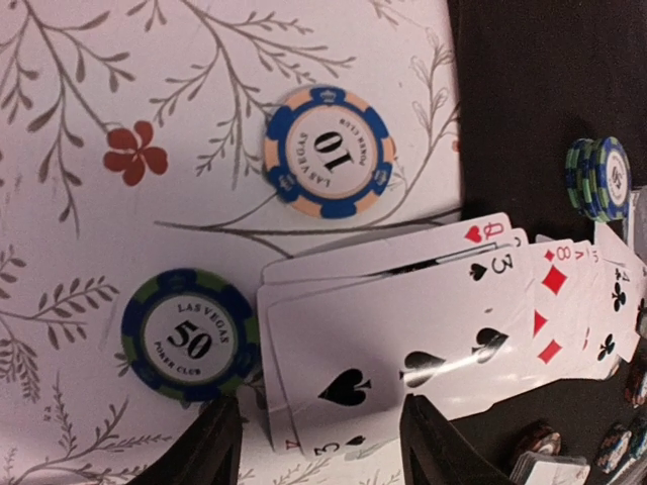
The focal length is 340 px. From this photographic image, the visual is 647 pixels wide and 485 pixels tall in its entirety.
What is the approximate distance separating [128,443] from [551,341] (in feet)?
0.520

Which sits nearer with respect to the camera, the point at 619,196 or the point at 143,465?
the point at 143,465

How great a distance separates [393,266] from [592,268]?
0.103 metres

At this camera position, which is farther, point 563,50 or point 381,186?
point 563,50

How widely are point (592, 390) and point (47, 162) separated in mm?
288

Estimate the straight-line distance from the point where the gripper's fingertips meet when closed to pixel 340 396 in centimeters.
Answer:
0.7

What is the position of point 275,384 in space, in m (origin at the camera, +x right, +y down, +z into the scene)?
(-0.013, 0.043, 0.094)

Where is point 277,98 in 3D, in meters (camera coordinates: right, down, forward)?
(-0.013, -0.041, 0.095)

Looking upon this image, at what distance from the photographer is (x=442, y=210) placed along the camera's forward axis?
113 mm

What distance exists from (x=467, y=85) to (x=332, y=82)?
53 mm

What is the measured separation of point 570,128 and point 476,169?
75 millimetres

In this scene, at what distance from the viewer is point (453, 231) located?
10.6 cm

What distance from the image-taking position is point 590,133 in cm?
13.9

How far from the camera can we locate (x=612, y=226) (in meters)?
0.149

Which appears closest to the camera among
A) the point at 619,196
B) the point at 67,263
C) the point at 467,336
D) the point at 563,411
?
the point at 67,263

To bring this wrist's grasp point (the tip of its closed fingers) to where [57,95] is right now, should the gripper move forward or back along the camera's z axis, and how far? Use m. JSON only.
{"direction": "back", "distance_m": 0.019}

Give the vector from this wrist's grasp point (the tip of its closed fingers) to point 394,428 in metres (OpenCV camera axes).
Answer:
(0.025, 0.013, 0.010)

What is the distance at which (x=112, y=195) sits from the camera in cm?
8.3

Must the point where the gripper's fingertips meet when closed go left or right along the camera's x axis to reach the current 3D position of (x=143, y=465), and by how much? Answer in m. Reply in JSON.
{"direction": "left", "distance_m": 0.059}

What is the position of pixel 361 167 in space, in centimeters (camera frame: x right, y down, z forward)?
(1.2, -2.1, 10.2)

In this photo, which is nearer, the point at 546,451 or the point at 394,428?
the point at 394,428

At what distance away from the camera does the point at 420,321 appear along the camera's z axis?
0.098 m

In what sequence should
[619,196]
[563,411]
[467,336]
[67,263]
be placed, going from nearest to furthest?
[67,263]
[467,336]
[619,196]
[563,411]

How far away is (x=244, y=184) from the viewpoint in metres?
0.093

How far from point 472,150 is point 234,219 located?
86 mm

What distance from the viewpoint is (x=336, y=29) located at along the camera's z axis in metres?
0.099

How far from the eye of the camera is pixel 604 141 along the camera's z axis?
0.116m
